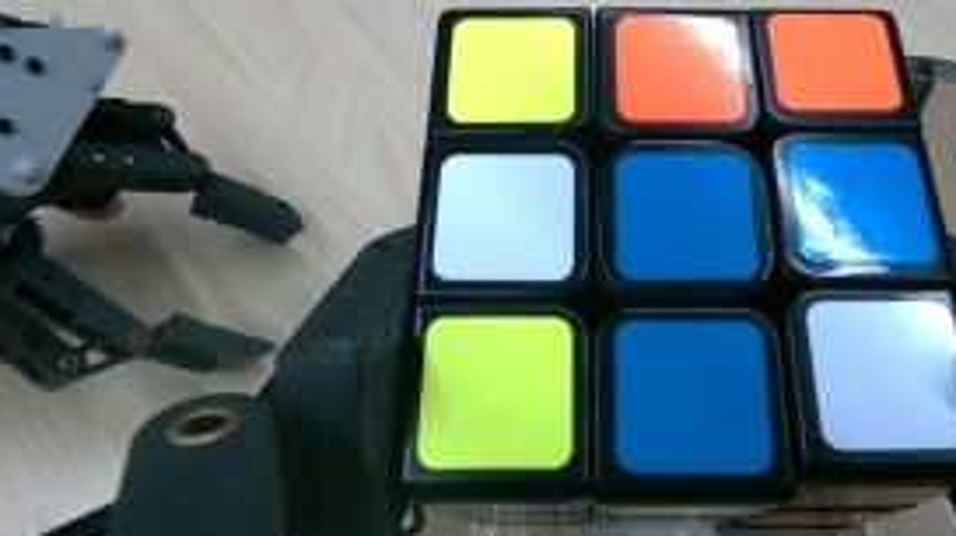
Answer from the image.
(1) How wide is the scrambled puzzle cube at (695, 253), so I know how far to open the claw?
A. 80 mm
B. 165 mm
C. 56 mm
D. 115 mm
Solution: C.
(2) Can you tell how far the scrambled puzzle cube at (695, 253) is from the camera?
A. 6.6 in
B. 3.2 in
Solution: B.
